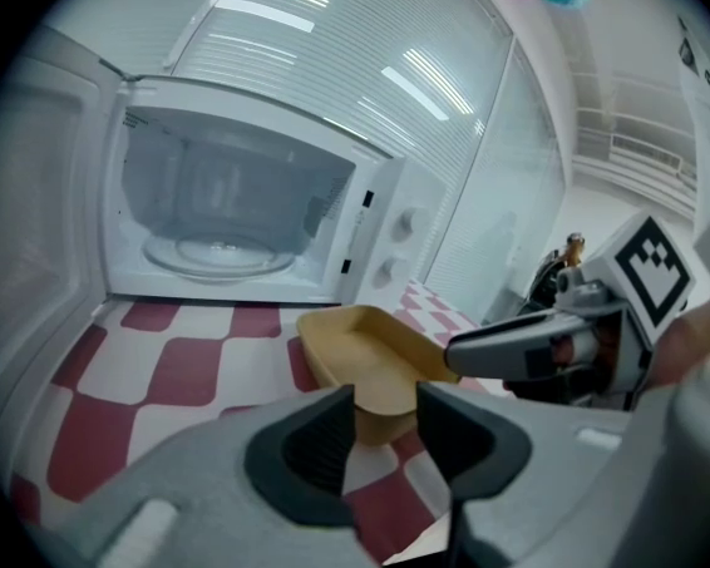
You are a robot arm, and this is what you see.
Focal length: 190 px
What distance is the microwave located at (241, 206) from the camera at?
approximately 39.9 centimetres
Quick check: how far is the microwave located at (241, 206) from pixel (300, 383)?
approximately 41.7 centimetres
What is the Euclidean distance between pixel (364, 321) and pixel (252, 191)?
approximately 39.5 centimetres
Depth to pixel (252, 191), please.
approximately 39.8 centimetres
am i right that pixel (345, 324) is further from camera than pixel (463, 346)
yes
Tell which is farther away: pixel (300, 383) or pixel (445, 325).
pixel (445, 325)
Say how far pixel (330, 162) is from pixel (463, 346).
approximately 26.0 centimetres
